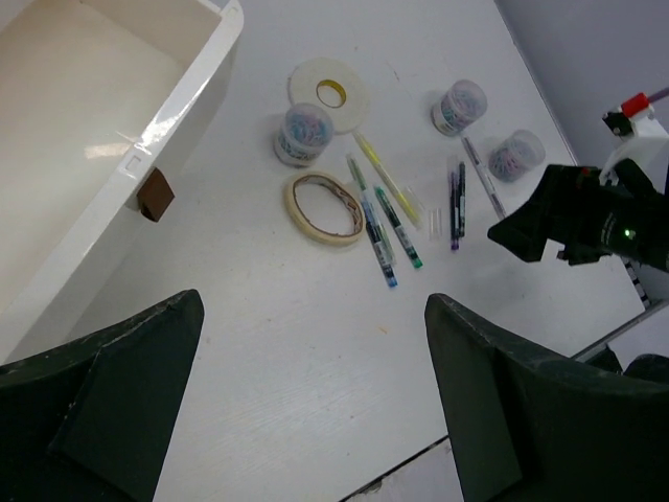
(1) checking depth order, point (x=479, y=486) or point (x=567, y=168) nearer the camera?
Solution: point (x=479, y=486)
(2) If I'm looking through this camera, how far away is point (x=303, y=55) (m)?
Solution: ~0.549 m
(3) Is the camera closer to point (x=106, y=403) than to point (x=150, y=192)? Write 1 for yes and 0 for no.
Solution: 1
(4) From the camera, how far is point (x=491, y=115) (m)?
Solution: ~0.645 m
